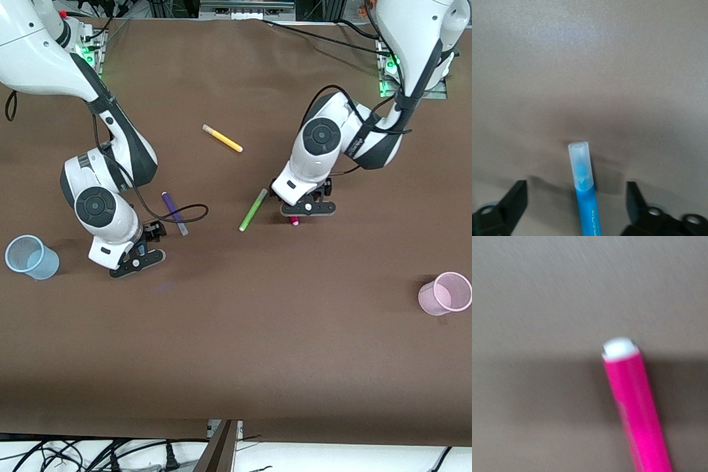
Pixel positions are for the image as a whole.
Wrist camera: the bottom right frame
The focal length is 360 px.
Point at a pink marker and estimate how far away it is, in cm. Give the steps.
Pixel: (648, 458)
Opposite edges: (636, 469), (669, 460)
Size in pixels = sqrt((669 - 636)**2 + (469 - 460)**2) = 34 px
Physical size ~ 1.5 cm
Distance from the camera = focal length * physical size / size in pixels = 360 * 1.5 / 34 = 15.9 cm
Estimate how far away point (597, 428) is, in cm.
15.6
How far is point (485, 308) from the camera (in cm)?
14.5
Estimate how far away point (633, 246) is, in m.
0.140
